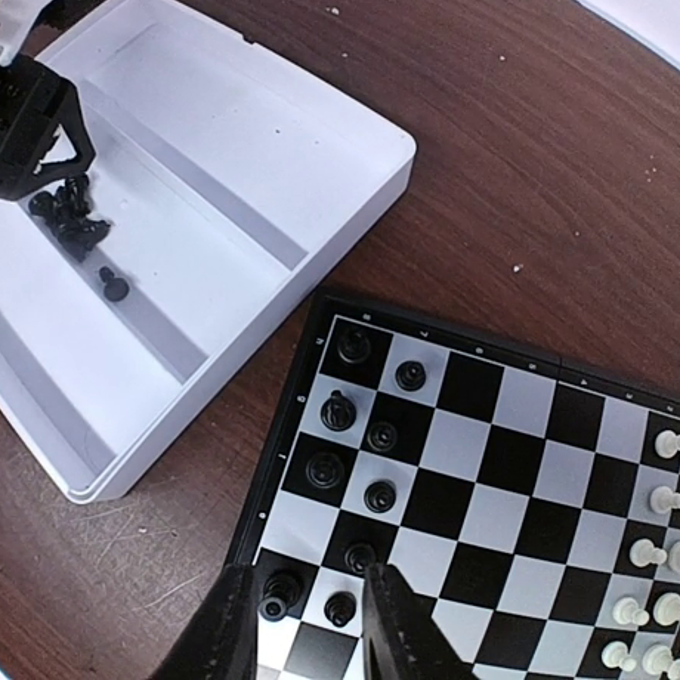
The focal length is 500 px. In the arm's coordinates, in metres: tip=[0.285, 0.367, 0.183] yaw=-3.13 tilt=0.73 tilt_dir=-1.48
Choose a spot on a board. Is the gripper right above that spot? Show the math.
Board: at (522, 469)
Spot straight below the gripper: (330, 526)
Gap right in the image ≈ 0.101 m
Gap up in the image ≈ 0.023 m
Image right, in the arm's axes = (cos(yaw), sin(yaw)) = (cos(-3.13), sin(-3.13)) = (-1.000, -0.012)
Image up, in the arm's axes = (-sin(yaw), cos(yaw)) = (0.012, -1.000)
Move = gap right × image right + gap up × image up = 0.101 × (-1.000, -0.012) + 0.023 × (0.012, -1.000) = (-0.101, -0.024) m
Goal = tip + move = (0.285, 0.367) + (-0.101, -0.024) = (0.184, 0.343) m
Length of the move = √((-0.101)² + (-0.024)²) = 0.104 m
Lined up (within 0.02 m)? 0.104 ≥ 0.02, so no
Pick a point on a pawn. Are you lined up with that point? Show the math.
Pawn: at (670, 444)
Spot straight below the gripper: (330, 526)
Gap right in the image ≈ 0.196 m
Gap up in the image ≈ 0.025 m
Image right, in the arm's axes = (cos(yaw), sin(yaw)) = (cos(-3.13), sin(-3.13)) = (-1.000, -0.012)
Image up, in the arm's axes = (-sin(yaw), cos(yaw)) = (0.012, -1.000)
Move = gap right × image right + gap up × image up = 0.196 × (-1.000, -0.012) + 0.025 × (0.012, -1.000) = (-0.196, -0.027) m
Goal = tip + move = (0.285, 0.367) + (-0.196, -0.027) = (0.089, 0.340) m
Length of the move = √((-0.196)² + (-0.027)²) = 0.198 m
Lined up (within 0.02 m)? 0.198 ≥ 0.02, so no
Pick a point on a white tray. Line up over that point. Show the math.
White tray: at (240, 176)
Spot straight below the gripper: (330, 526)
Gap right in the image ≈ -0.051 m
Gap up in the image ≈ 0.208 m
Image right, in the arm's axes = (cos(yaw), sin(yaw)) = (cos(-3.13), sin(-3.13)) = (-1.000, -0.012)
Image up, in the arm's axes = (-sin(yaw), cos(yaw)) = (0.012, -1.000)
Move = gap right × image right + gap up × image up = -0.051 × (-1.000, -0.012) + 0.208 × (0.012, -1.000) = (0.053, -0.207) m
Goal = tip + move = (0.285, 0.367) + (0.053, -0.207) = (0.338, 0.160) m
Length of the move = √(0.053² + (-0.207)²) = 0.214 m
Already lined up (within 0.02 m)? 0.214 ≥ 0.02, so no
